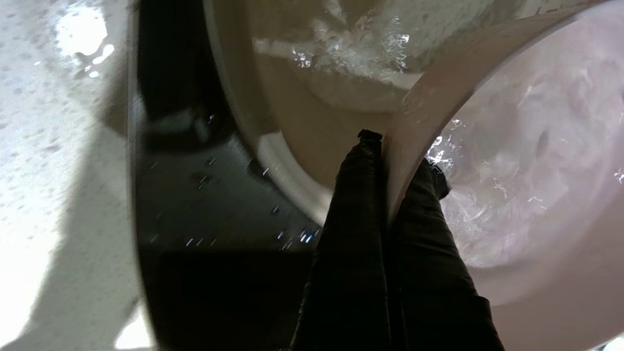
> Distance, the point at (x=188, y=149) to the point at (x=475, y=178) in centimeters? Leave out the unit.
19.7
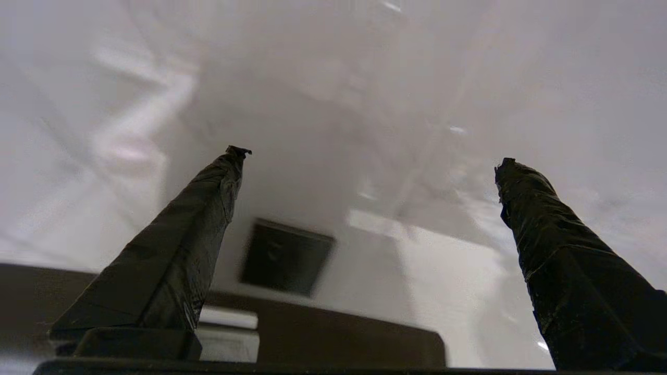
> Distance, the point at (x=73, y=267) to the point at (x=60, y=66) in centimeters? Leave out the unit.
18.9
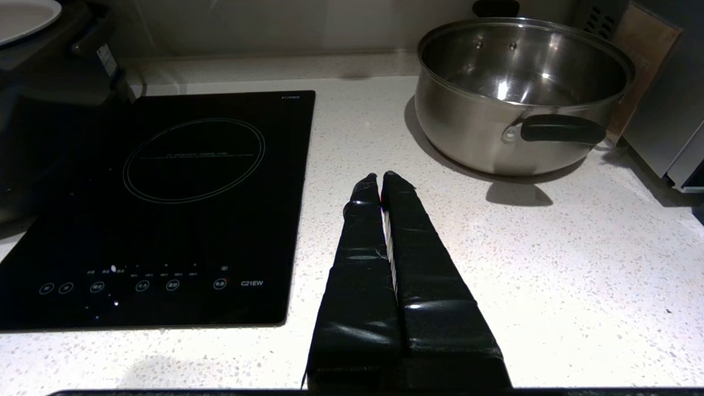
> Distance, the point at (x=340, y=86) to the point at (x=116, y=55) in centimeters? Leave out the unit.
40.0
